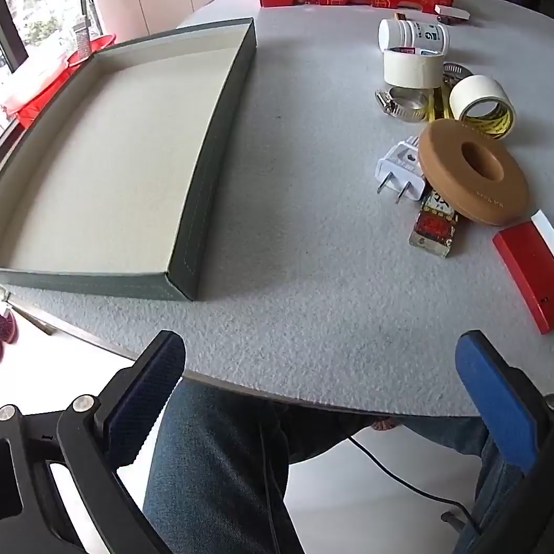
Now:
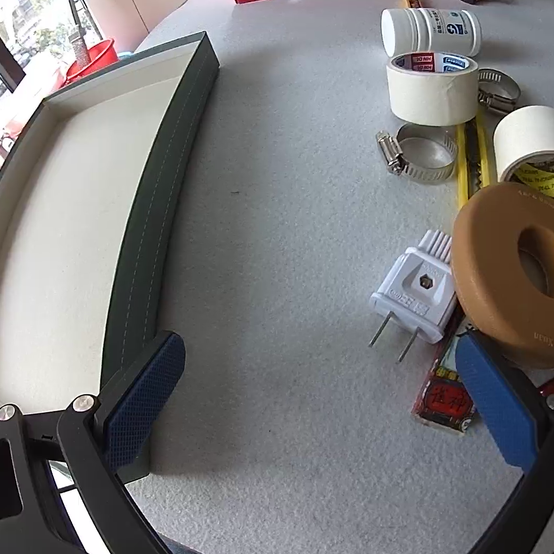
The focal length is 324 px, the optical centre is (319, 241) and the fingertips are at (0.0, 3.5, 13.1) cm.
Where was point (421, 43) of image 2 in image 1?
[407, 41]
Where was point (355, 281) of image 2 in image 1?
[364, 165]
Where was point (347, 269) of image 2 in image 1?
[357, 159]
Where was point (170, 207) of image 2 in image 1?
[228, 124]
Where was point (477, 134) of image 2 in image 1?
[442, 99]
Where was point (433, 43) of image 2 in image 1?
[415, 42]
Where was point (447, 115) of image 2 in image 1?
[421, 82]
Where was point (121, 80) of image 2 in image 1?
[174, 44]
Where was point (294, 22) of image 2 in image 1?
[311, 24]
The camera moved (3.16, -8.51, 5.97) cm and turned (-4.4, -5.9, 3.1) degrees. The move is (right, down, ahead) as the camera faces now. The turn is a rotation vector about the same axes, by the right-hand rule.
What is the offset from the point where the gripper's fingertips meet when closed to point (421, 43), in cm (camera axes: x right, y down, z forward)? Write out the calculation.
In image 1: (407, 41)
Lens distortion: too large to triangulate
Estimated depth ≈ 18.3 cm
Right of the camera ≈ 7.0 cm
Down from the camera ≈ -13.6 cm
From the fingertips = (right, down, depth) - fingertips = (7.0, -13.6, 18.3) - (0.0, 3.5, 13.1) = (7.0, -17.1, 5.2) cm
Would closing now pinch that exact spot? no
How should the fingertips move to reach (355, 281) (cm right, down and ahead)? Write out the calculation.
In image 1: (364, 165)
Lens distortion: small
Without the rotation = (364, 165) rotated by (4.4, 5.9, -3.1) degrees = (395, 133)
Shift in y = 133 - 281 = -148 px
Pixels from centre = 133 - 241 = -108 px
Depth = (focal length * move down - pixels from centre * move ahead) / shift = (324 * (-8.51) - (-108) * 5.97) / (-148) = (-2757.24 - (-644.76)) / (-148) = -2112.48 / (-148) = 14.3 cm
Right of the camera = (x - centre x) * depth / focal length = (355 - 319) * 14.3 / 324 = 1.6 cm
Down from the camera = (y - centre y) * depth / focal length = (281 - 241) * 14.3 / 324 = 1.8 cm
From the fingertips = (right, down, depth) - fingertips = (1.6, 1.8, 14.3) - (0.0, 3.5, 13.1) = (1.6, -1.7, 1.2) cm
Would closing now pinch that exact spot? no
